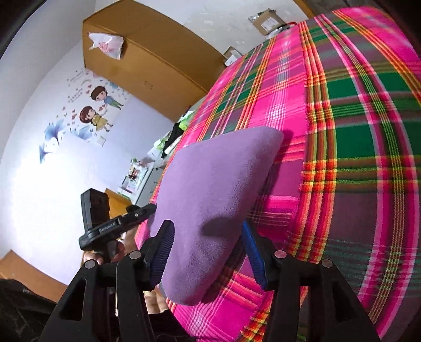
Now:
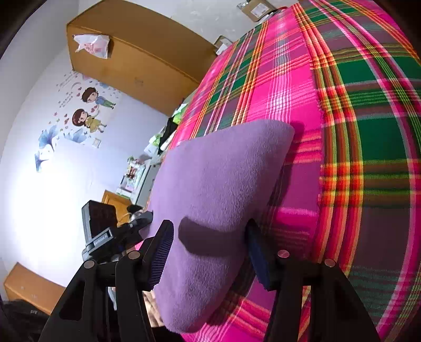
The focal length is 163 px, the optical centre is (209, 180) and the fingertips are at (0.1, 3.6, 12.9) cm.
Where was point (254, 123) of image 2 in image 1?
[254, 130]
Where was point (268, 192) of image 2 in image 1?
[260, 185]
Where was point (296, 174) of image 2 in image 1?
[283, 170]
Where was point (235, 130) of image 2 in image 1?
[238, 135]
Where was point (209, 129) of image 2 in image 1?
[215, 133]
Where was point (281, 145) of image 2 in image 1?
[274, 148]
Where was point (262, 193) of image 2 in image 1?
[256, 186]
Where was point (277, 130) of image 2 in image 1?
[272, 136]
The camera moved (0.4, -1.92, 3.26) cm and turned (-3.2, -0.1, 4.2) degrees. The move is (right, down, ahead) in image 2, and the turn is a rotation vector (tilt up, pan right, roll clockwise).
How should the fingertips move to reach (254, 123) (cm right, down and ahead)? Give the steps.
Same point in image 1: (254, 130)
Lens distortion: small
With the camera's turn undone = (254, 130) rotated by (3.2, 0.1, -4.2) degrees = (251, 117)
Shift in y = 117 − 123 = -6 px, too small to triangulate
Estimated depth ≈ 12.7 cm
Right of the camera ≈ 3.8 cm
Down from the camera ≈ -4.8 cm
From the fingertips = (right, down, depth) − fingertips = (3.8, -4.8, 12.7) − (0.1, 3.6, 12.9) = (3.7, -8.4, -0.2) cm
Is that point where the fingertips would close? no
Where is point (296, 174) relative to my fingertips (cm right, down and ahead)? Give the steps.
Same point in image 1: (283, 170)
Lens distortion: noticeable, but triangulation still works here
With the camera's turn undone = (283, 170) rotated by (3.2, 0.1, -4.2) degrees = (283, 155)
Shift in y = 155 − 174 = -19 px
Pixels from centre = 155 − 180 = -25 px
Depth = (focal length × move down − pixels from centre × move ahead) ÷ shift = (163 × (-1.92) − (-25) × 3.26) ÷ (-19) = (-312.96 − (-81.5)) ÷ (-19) = -231.46 ÷ (-19) = 12.2 cm
Right of the camera ≈ 7.2 cm
Down from the camera ≈ -0.5 cm
From the fingertips = (right, down, depth) − fingertips = (7.2, -0.5, 12.2) − (0.1, 3.6, 12.9) = (7.1, -4.1, -0.7) cm
Is that point where the fingertips would close? no
